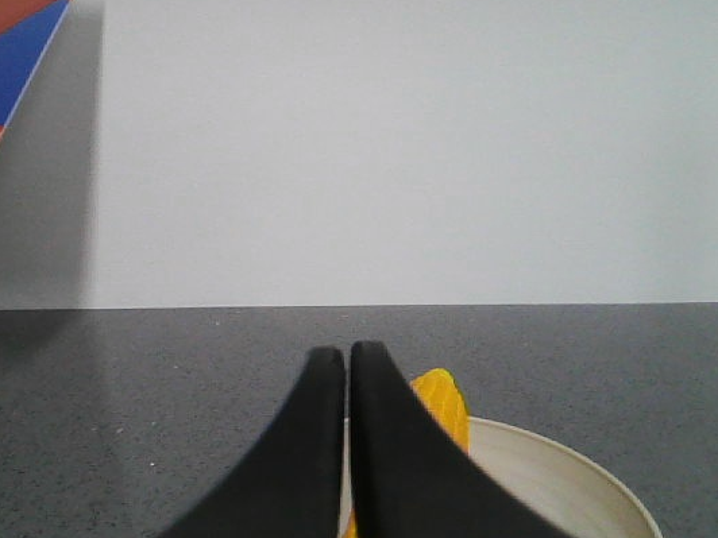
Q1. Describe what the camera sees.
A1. A dark speckled surface meets a plain pale wall behind it. The dark fingers of a gripper reach in from the bottom, in front of a round cream dish and something orange-yellow. Part of a blue and orange item shows at the upper left edge.

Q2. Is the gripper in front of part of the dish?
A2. Yes, the gripper's dark fingers block part of the dish from view.

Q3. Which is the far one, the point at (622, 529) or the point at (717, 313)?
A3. the point at (717, 313)

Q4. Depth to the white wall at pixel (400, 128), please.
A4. 68.1 cm

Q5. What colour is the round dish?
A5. The round dish is cream.

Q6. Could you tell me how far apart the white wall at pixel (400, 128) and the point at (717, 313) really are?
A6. 36.1 cm

